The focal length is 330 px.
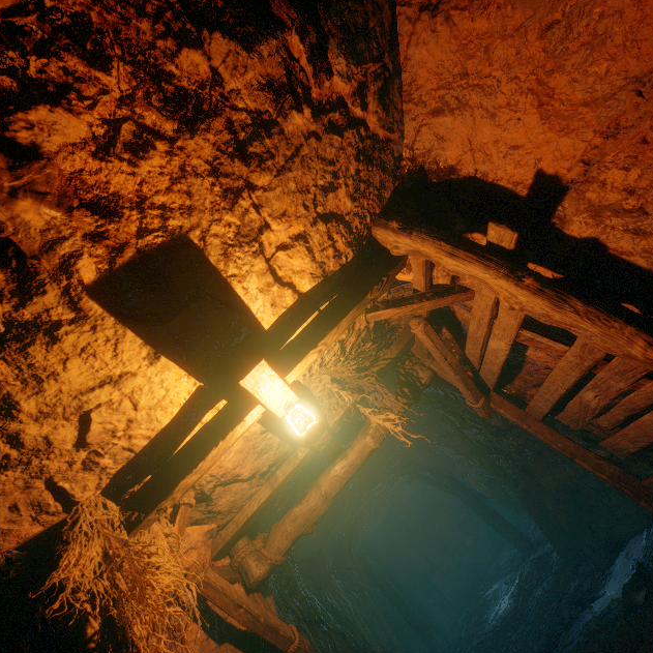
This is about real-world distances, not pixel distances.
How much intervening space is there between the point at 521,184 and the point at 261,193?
2215 mm

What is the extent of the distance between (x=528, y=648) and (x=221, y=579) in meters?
7.01

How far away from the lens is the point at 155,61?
154 centimetres

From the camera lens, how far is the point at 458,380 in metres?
4.58

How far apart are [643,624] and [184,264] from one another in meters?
6.90

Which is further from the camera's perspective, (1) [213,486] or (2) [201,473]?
(1) [213,486]

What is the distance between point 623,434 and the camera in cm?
346

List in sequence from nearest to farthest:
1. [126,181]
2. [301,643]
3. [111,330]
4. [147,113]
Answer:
[147,113] < [126,181] < [111,330] < [301,643]

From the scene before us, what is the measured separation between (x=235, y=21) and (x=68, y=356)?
7.04 feet

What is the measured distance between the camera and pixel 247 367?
2.68 metres

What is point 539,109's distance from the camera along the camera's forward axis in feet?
7.93

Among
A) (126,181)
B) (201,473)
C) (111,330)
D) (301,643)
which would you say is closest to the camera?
(126,181)

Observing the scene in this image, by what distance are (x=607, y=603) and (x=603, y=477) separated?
9.67ft

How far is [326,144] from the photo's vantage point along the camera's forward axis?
269cm

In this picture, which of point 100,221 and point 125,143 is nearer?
point 125,143

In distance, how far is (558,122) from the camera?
239cm

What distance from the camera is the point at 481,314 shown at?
371 centimetres

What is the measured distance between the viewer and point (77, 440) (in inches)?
96.0

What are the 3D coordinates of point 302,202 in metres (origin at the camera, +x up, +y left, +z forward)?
(1.06, 0.20, 2.82)

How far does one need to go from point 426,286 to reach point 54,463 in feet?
12.2

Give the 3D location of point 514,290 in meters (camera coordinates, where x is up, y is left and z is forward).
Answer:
(0.30, -1.55, 2.71)

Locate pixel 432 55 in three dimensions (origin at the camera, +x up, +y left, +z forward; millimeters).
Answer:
(2157, -841, 2617)

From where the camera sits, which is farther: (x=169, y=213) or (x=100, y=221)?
(x=169, y=213)
